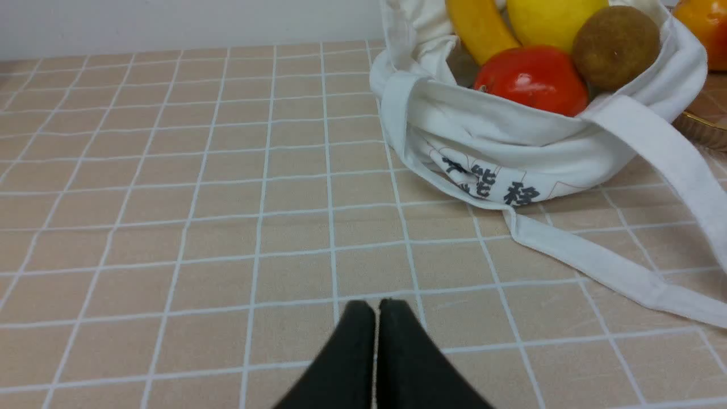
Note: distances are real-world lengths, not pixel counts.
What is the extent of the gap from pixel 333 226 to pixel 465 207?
3.65 inches

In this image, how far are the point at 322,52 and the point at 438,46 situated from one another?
0.173 metres

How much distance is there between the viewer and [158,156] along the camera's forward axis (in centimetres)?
41.2

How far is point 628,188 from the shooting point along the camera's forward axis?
36.9 cm

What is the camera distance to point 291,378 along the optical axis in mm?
264

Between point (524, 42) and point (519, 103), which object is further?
point (524, 42)

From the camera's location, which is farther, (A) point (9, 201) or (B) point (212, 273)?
(A) point (9, 201)

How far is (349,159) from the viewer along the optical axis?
404 mm

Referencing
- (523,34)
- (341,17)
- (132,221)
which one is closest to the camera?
(132,221)

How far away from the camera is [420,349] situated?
0.091 m

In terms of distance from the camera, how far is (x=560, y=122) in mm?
306

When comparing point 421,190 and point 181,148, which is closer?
point 421,190

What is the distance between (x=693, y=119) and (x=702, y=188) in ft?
0.415

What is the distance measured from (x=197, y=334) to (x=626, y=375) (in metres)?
0.226

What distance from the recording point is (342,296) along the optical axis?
0.994 ft

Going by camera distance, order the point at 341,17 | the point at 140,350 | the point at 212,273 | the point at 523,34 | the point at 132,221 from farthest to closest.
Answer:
the point at 341,17 > the point at 523,34 > the point at 132,221 > the point at 212,273 > the point at 140,350

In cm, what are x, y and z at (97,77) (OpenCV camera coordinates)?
(-26.6, -13.3, 51.3)

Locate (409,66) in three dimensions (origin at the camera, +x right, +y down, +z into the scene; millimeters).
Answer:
(33, -110, 393)

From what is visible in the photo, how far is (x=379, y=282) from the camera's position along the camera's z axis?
0.310 m

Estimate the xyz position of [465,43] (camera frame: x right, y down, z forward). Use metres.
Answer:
(0.080, -0.134, 0.411)

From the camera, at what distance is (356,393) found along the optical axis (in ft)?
0.255

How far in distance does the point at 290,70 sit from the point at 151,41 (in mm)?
159

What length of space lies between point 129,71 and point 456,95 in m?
0.357
